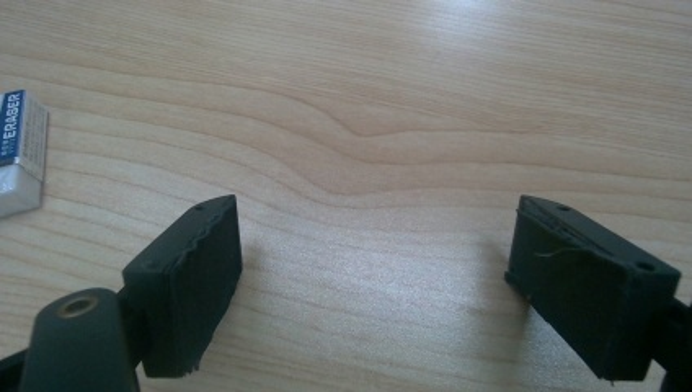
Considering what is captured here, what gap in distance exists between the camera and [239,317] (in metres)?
0.096

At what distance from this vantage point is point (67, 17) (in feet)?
0.519

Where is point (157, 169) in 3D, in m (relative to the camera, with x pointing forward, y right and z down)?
(0.119, -0.063, -0.009)

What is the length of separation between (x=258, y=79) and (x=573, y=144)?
0.389 ft

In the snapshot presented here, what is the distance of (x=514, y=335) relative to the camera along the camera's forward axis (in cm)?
9.4

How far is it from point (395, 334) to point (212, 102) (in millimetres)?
104

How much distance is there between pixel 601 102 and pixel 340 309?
124mm

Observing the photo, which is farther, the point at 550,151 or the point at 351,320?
the point at 550,151

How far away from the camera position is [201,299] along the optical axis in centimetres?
6.9

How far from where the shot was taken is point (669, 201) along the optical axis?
4.45 inches

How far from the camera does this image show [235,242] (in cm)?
8.5

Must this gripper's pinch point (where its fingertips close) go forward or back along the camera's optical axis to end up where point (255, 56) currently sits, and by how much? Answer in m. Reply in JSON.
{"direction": "forward", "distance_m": 0.033}

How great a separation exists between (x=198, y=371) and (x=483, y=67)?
144mm

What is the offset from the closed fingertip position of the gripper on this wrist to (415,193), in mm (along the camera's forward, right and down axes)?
(2, 14, -7)

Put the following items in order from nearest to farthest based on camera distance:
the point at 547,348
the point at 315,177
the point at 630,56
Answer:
the point at 547,348
the point at 315,177
the point at 630,56

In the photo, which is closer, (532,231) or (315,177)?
(532,231)

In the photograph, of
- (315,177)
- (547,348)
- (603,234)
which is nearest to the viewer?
(603,234)

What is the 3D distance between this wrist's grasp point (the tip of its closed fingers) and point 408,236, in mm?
13

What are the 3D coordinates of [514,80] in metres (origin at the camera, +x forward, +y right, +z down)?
(0.138, 0.066, -0.045)

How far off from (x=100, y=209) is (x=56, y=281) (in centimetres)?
2.3

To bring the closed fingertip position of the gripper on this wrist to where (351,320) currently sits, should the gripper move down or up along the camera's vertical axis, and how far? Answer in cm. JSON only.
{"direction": "down", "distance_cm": 2.7}

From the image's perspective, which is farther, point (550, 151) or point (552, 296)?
point (550, 151)

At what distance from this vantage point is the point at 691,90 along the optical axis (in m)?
0.136

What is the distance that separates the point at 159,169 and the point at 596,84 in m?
0.166

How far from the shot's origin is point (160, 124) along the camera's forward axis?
12.8 cm

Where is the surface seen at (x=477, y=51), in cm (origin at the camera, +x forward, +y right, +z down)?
(14.6, 5.5, -6.0)

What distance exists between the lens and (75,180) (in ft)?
0.384
